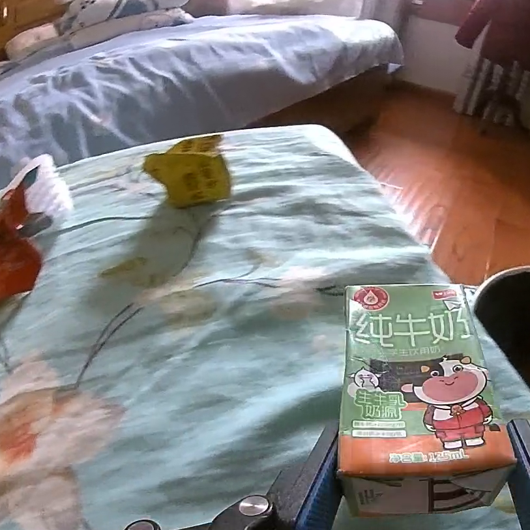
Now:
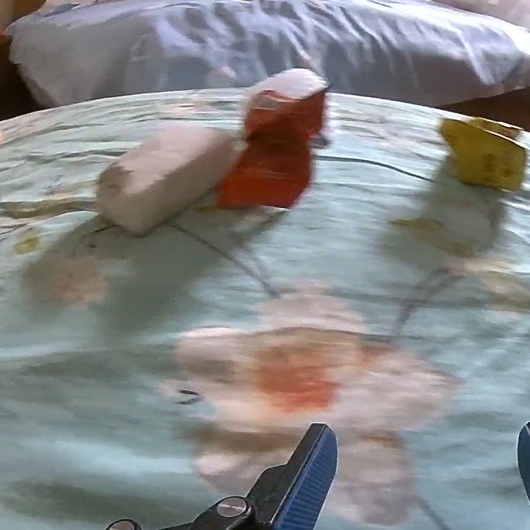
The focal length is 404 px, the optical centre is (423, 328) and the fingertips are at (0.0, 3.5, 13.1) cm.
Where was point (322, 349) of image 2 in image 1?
[30, 407]
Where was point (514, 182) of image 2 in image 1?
[223, 190]
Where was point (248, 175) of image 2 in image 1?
[0, 273]
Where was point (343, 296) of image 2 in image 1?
[47, 359]
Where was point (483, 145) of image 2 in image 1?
[179, 167]
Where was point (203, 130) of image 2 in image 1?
out of view
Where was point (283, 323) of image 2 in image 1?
[11, 393]
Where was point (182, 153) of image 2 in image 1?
out of view
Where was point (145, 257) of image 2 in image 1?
out of view
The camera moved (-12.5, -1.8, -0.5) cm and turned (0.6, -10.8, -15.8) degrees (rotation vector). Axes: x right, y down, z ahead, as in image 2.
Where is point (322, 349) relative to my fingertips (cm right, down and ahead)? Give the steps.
Match in image 1: (30, 407)
Lens distortion: too large to triangulate
Estimated depth ≈ 15.8 cm
Right of the camera = (x − centre x) × depth ÷ focal length = (322 − 423) × 15.8 ÷ 404 = -4.0 cm
Down from the camera = (y − centre y) × depth ÷ focal length = (349 − 328) × 15.8 ÷ 404 = 0.8 cm
From the fingertips = (right, down, depth) − fingertips = (-4.0, 0.8, 15.8) − (0.0, 3.5, 13.1) = (-4.0, -2.7, 2.7) cm
Between the fingers? no
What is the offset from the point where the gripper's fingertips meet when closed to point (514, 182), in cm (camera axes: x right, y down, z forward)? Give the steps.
Match in image 1: (223, 190)
Lens distortion: too large to triangulate
Estimated depth ≈ 27.0 cm
Right of the camera ≈ 6.5 cm
Down from the camera ≈ -10.4 cm
From the fingertips = (right, down, depth) − fingertips = (6.5, -10.4, 27.0) − (0.0, 3.5, 13.1) = (6.5, -13.9, 13.9) cm
Between the fingers? no
